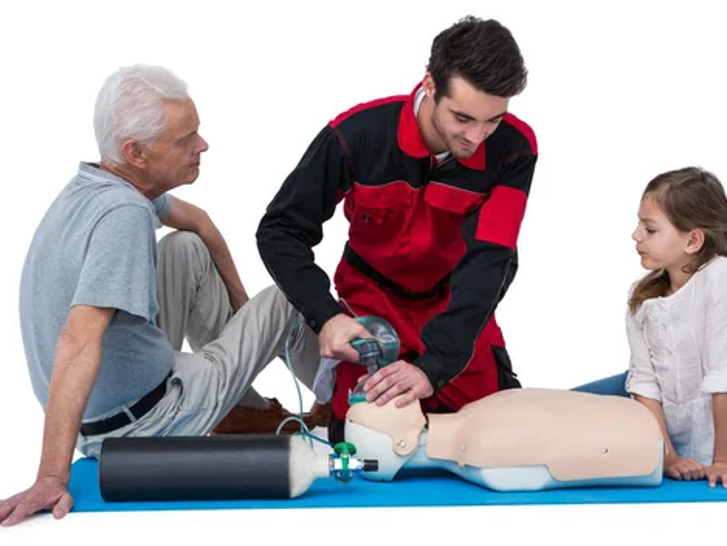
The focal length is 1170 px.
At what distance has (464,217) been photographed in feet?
12.1

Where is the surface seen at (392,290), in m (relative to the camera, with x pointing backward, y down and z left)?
(-3.87, 0.06, -0.10)

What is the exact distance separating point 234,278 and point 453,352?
101cm

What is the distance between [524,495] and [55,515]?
3.82 feet

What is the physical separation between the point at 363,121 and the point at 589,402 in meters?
1.11

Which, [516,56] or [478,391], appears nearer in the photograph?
[516,56]

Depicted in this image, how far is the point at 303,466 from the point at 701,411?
120 centimetres

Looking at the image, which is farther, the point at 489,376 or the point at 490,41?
the point at 489,376

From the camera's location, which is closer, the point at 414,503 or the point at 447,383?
the point at 414,503

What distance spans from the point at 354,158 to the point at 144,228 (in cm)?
75

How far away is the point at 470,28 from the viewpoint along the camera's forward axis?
10.8 feet

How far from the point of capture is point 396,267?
382 centimetres

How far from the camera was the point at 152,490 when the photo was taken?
293 centimetres

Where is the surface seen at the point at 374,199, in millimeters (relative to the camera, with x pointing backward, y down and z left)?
(-3650, -229, -34)

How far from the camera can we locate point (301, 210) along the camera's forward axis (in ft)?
11.7

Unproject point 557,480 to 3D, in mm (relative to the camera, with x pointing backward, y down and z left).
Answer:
(-3040, 541, -506)

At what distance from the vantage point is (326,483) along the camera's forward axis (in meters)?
3.15

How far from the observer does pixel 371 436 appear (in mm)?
3138

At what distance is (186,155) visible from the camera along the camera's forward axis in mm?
3416

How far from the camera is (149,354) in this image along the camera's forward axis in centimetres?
334

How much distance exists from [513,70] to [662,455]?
111cm
